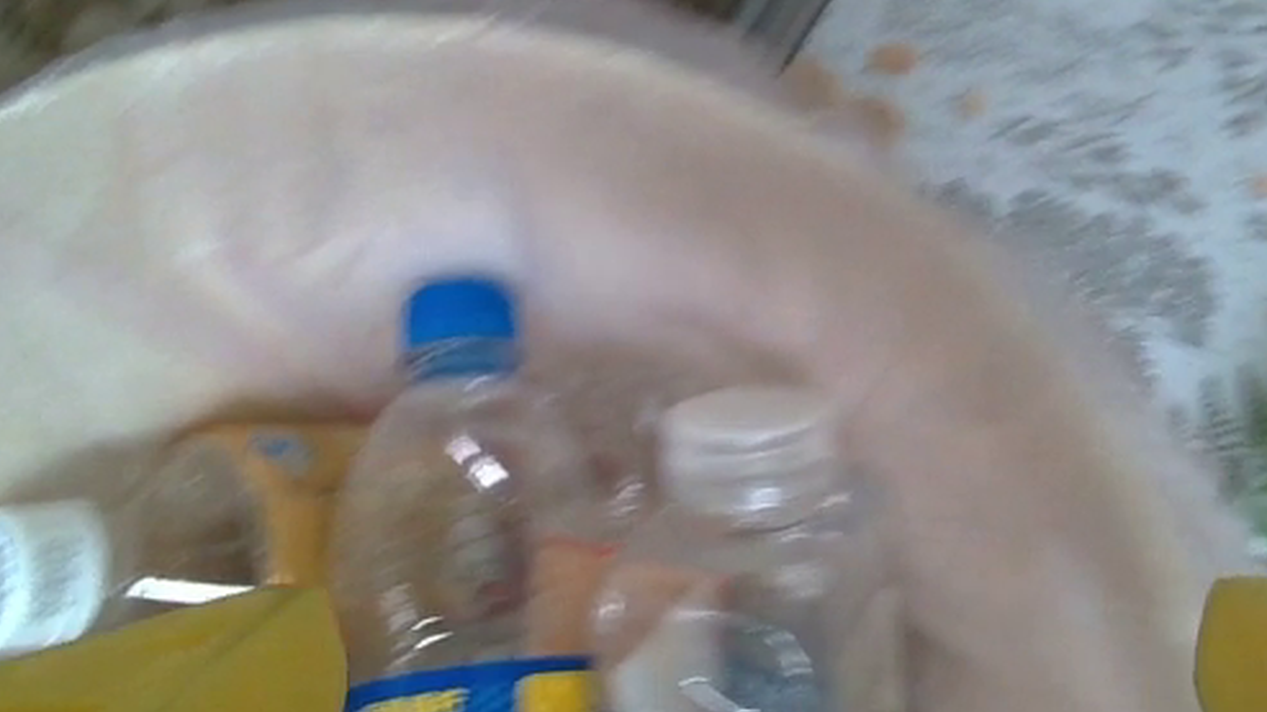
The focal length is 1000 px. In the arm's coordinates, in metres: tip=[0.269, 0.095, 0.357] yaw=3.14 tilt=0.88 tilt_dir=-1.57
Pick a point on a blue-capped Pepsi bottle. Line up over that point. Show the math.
Blue-capped Pepsi bottle: pixel (440, 607)
Where the gripper would land: (769, 680)
Offset right in the picture ≈ -0.070 m
Offset up in the picture ≈ 0.014 m
Picture right, in the arm's axes = (cos(yaw), sin(yaw)) = (cos(3.14), sin(3.14)) = (-1.000, 0.002)
Picture up, in the arm's axes = (-sin(yaw), cos(yaw)) = (-0.002, -1.000)
Move = offset right × picture right + offset up × picture up = -0.070 × (-1.000, 0.002) + 0.014 × (-0.002, -1.000) = (0.070, -0.014) m
Target = tip + move = (0.269, 0.095) + (0.070, -0.014) = (0.339, 0.081) m
Length of the move = √(0.070² + (-0.014)²) = 0.071 m
Lined up before moving (within 0.02 m)? 0.071 ≥ 0.02, so no
